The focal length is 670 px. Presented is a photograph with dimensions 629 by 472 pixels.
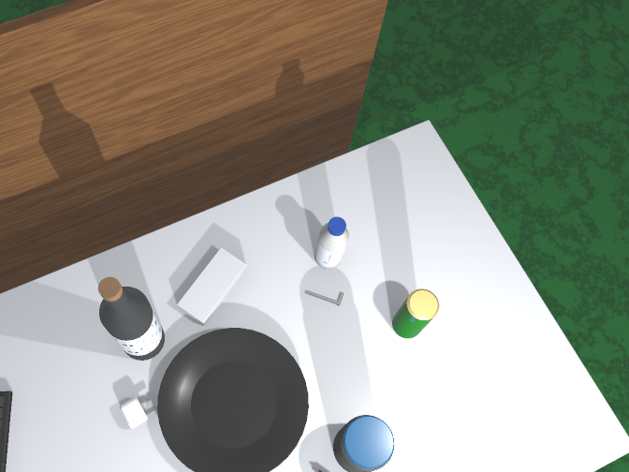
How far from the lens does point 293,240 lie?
1.268 meters

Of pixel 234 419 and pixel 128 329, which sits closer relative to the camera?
pixel 128 329

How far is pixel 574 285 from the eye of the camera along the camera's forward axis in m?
2.314

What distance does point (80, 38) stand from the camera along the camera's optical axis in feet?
3.475

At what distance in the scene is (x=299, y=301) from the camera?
48.22 inches

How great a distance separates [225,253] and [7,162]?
17.92 inches

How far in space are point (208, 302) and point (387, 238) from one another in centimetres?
35.9

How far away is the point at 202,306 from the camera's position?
118.0 cm

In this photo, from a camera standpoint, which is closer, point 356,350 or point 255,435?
point 255,435

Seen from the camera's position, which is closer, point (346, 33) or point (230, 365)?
point (230, 365)

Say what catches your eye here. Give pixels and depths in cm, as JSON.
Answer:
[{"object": "jar", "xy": [363, 444], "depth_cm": 101.7}, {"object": "plate", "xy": [233, 403], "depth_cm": 114.3}, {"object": "box", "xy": [212, 286], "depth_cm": 119.5}, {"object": "bottle", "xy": [130, 319], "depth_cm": 97.1}]

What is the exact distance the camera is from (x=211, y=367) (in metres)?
1.162

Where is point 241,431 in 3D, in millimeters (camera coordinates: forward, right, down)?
(1127, -124, 328)

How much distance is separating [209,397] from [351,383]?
9.73 inches

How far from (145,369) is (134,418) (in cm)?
8.9

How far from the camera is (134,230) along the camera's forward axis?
1.756 metres

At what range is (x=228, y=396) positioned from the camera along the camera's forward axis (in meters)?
1.146

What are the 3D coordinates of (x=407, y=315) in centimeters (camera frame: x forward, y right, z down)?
(111.3, 15.2, 13.0)
